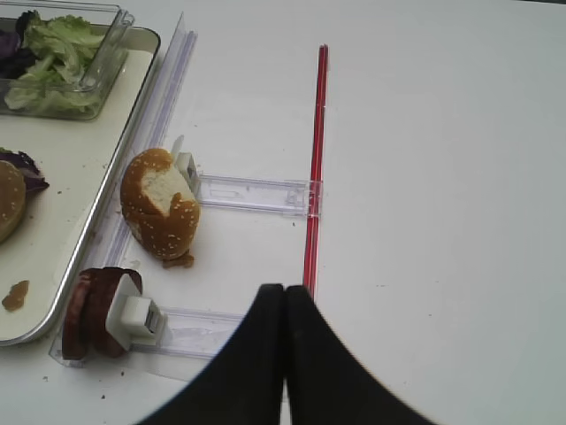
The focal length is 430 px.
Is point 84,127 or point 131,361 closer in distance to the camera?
point 131,361

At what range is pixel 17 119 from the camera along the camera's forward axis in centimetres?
44.4

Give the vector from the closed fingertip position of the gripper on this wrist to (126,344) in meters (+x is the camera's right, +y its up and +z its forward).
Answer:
(-0.110, -0.077, 0.181)

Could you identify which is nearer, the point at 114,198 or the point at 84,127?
the point at 114,198

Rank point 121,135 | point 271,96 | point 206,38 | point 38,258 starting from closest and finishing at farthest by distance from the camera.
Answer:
point 38,258 < point 121,135 < point 271,96 < point 206,38

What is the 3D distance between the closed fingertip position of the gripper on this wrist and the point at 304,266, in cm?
24.6

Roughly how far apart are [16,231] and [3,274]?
3.9 centimetres

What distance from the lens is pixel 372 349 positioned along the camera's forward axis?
1.077 feet

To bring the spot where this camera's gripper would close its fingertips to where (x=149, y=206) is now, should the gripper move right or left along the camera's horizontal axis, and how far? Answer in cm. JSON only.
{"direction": "left", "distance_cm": 10.2}

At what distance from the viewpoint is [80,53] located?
1.524ft

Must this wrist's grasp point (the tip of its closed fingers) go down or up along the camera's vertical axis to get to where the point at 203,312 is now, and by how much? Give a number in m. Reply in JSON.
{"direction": "down", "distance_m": 0.064}

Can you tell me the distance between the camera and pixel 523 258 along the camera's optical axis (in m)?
0.376

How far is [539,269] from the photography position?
1.216 feet

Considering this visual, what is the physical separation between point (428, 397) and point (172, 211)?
0.229m

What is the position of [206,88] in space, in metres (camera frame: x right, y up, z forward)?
(-0.089, 0.124, 0.486)

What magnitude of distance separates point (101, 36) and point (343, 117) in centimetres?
28.5

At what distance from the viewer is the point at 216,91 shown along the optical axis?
484mm

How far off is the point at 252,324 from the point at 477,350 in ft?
0.970

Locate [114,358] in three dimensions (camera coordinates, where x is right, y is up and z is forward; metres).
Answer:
(-0.125, -0.116, 0.318)

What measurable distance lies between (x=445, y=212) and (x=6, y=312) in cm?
37.5

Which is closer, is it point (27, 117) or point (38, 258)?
point (38, 258)

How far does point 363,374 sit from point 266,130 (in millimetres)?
392

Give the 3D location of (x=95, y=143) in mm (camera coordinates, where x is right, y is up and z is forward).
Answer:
(-189, 55, 431)

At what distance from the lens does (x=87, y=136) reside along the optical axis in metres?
0.436

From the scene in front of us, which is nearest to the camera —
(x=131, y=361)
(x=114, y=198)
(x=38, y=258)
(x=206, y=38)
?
(x=131, y=361)

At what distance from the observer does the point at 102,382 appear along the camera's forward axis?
1.011 feet

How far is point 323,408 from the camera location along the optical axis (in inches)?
2.54
